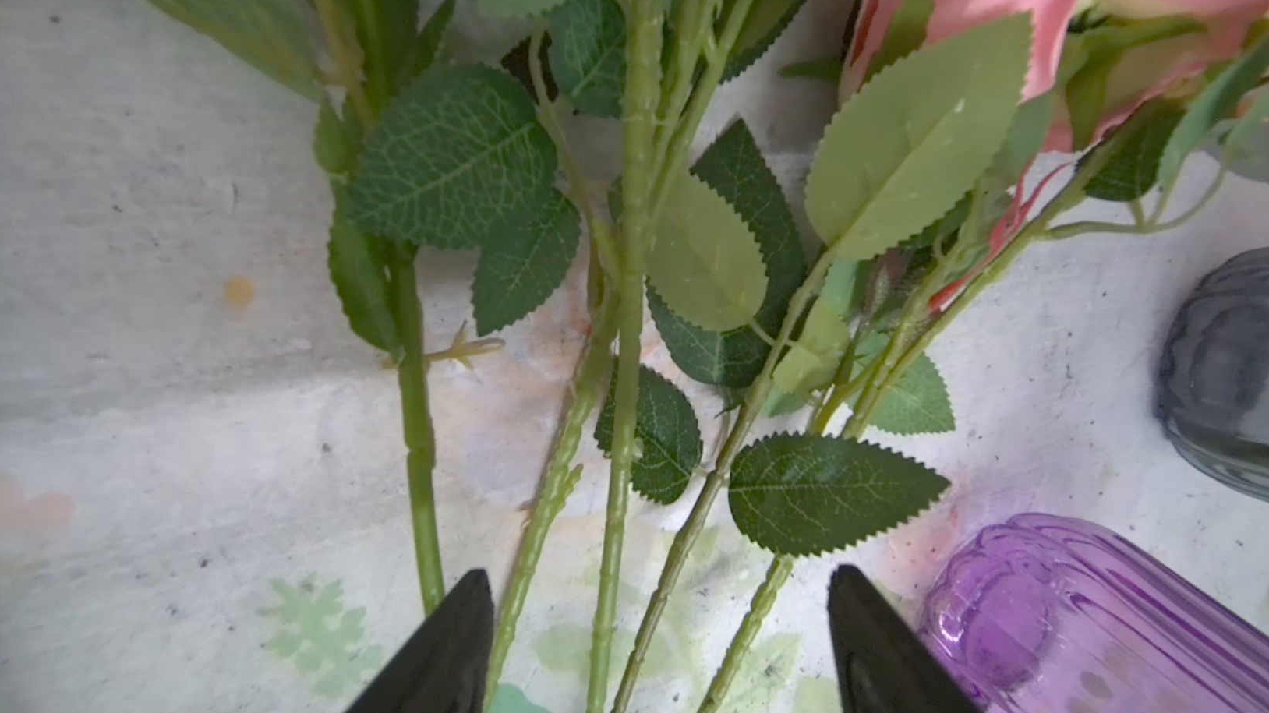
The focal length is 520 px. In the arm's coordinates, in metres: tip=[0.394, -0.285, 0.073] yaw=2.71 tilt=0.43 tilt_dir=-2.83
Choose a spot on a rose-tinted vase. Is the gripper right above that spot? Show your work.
Rose-tinted vase: at (1132, 687)
Where the gripper would land: (624, 505)
Offset right in the image ≈ 0.141 m
Offset up in the image ≈ -0.063 m
Image right, in the arm's axes = (cos(yaw), sin(yaw)) = (cos(2.71), sin(2.71)) = (-0.908, 0.418)
Image up, in the arm's axes = (-sin(yaw), cos(yaw)) = (-0.418, -0.908)
Move = offset right * image right + offset up * image up = 0.141 * (-0.908, 0.418) + (-0.063) * (-0.418, -0.908) = (-0.102, 0.116) m
New position = tip + move = (0.394, -0.285) + (-0.102, 0.116) = (0.292, -0.169) m
Distance to move = sqrt((-0.102)^2 + 0.116^2) = 0.154 m
Lined up (within 0.02 m)? 0.154 >= 0.02, so no
